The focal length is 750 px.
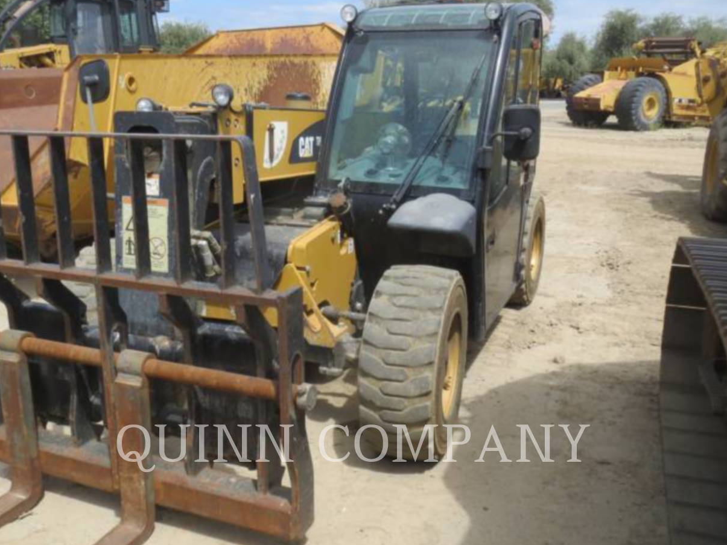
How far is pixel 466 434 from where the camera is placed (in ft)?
13.4

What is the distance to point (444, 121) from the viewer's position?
4.18m

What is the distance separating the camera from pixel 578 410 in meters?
4.42

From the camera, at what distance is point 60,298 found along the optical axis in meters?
3.21

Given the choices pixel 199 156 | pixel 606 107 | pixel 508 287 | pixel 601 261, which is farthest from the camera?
pixel 606 107

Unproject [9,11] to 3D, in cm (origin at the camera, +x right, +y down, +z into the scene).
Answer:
(-486, -359, 1017)

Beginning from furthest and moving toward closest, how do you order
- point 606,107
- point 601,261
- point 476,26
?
point 606,107
point 601,261
point 476,26

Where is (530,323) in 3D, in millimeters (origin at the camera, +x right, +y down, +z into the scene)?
(1306, 399, 5940)

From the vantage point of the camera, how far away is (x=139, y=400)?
9.70 ft

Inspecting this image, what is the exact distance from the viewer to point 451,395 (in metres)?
4.00

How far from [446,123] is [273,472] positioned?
217cm

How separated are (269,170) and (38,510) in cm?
207

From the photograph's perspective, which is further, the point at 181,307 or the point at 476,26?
the point at 476,26

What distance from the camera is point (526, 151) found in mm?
3991

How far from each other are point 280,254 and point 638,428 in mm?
2203

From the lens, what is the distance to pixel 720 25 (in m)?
52.0

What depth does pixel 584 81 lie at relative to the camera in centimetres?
2377

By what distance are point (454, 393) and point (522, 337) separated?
177cm

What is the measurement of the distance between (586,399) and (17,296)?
3230 millimetres

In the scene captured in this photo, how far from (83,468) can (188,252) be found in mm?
1082

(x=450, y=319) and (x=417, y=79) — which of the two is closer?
(x=450, y=319)

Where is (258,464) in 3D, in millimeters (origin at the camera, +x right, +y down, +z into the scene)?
(-412, 753, 2933)

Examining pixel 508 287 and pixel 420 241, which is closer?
pixel 420 241
